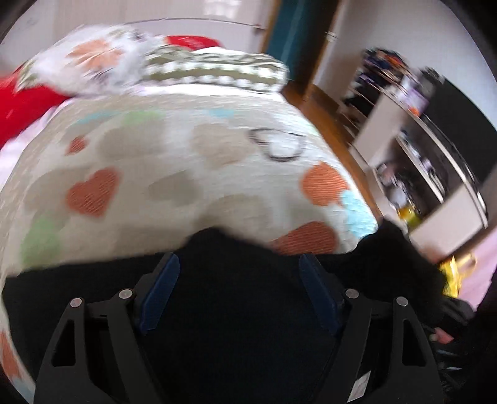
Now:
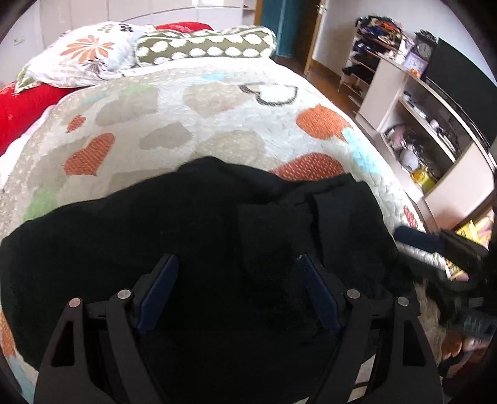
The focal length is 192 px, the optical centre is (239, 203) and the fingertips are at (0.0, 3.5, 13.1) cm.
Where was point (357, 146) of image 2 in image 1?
[352, 210]
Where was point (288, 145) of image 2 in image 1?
[290, 212]
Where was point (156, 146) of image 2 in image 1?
[163, 198]
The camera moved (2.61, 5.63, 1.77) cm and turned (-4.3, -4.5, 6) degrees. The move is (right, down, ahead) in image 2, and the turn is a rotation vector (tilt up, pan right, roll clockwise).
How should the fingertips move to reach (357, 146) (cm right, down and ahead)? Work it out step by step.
In image 1: (352, 210)
Lens distortion: too large to triangulate
Estimated depth ≈ 23.9 cm
Right of the camera ≈ 17.6 cm
Down from the camera ≈ -8.6 cm
From the fingertips = (right, down, depth) − fingertips = (17.6, -8.6, 23.9) − (0.0, 3.5, 13.1) = (17.6, -12.1, 10.8) cm
If I closed now, would that point be between the fingertips? no
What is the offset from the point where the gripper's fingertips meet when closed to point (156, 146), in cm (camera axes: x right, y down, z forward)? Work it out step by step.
In image 1: (163, 198)
Lens distortion: too large to triangulate
Estimated depth ≈ 21.4 cm
Right of the camera ≈ -10.3 cm
Down from the camera ≈ -7.1 cm
From the fingertips = (right, down, depth) − fingertips = (-10.3, -7.1, 21.4) − (0.0, 3.5, 13.1) = (-10.3, -10.6, 8.3) cm
If I closed now, would that point be between the fingertips? no
